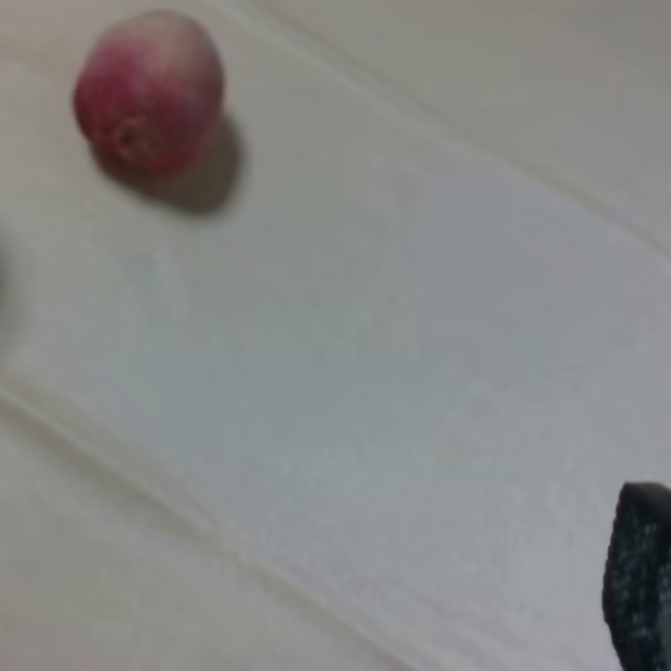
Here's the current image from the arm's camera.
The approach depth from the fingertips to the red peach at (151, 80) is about 28.2 centimetres.
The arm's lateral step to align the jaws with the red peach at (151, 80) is 4.6 centimetres left.
